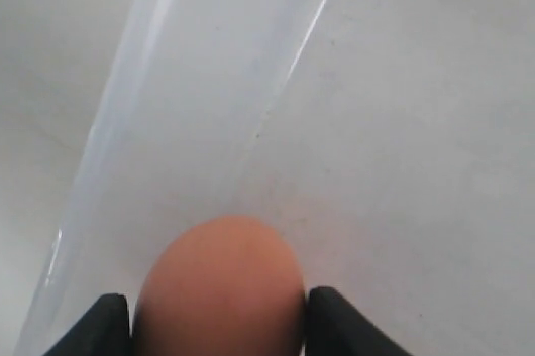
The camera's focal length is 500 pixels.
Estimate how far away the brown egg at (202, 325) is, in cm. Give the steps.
Physical size ≈ 3.8 cm
Edge pixels: (134, 325), (302, 325)
Size in the image = 302 − 134 = 168 px
Distance from the camera = focal length × physical size / size in the image = 500 × 3.8 / 168 = 11.3 cm
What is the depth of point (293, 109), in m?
0.140
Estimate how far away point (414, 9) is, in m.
0.121
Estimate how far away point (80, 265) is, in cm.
19.5
